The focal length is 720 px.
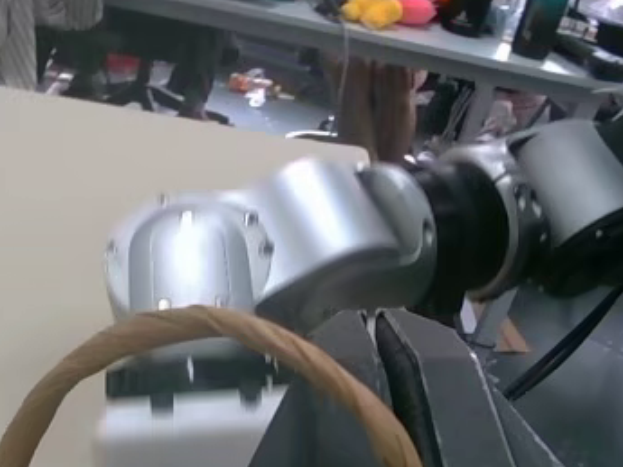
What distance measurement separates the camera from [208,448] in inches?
5.72

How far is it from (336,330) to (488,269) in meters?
0.242

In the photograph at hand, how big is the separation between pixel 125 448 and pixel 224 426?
21mm

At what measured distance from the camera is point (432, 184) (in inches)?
11.80

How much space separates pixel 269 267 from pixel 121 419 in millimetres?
94

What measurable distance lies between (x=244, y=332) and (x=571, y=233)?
0.260 metres

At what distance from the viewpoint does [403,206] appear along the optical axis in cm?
27.5

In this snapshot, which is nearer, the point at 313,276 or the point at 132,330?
the point at 132,330

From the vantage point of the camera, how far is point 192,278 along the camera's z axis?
209 mm

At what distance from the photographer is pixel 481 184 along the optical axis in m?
0.309

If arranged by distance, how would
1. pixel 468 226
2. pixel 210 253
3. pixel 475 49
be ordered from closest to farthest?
pixel 210 253 < pixel 468 226 < pixel 475 49

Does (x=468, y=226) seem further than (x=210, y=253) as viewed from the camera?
Yes

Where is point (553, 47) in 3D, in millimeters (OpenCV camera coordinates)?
(409, -314, 1241)

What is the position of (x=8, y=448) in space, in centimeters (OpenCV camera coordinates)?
(-3.3, 2.3, 7.5)

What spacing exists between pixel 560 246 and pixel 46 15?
0.923 m

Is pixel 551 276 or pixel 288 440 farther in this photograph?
pixel 551 276

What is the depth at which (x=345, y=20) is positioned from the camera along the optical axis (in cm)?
118.7

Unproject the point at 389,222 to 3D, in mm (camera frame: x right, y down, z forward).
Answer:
(29, -4, 269)

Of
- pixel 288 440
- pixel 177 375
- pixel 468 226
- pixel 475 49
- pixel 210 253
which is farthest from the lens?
pixel 475 49

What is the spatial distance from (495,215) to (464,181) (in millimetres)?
20

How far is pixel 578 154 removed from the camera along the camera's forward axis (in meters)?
0.321

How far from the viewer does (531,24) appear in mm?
1215

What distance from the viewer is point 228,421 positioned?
147 mm
